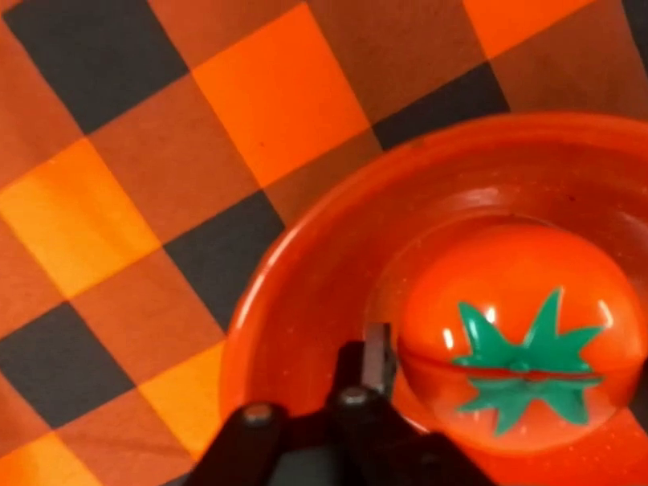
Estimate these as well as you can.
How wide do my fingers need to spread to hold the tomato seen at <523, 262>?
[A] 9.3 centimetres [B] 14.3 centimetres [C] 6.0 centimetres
C
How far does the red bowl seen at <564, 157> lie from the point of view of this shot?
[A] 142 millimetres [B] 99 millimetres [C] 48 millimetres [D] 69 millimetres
A
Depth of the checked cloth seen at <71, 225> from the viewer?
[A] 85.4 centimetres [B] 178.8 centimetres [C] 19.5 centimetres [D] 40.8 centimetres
C
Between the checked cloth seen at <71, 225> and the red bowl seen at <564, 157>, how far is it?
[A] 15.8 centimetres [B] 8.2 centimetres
A
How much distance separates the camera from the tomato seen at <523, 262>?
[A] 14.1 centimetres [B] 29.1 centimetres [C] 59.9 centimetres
A
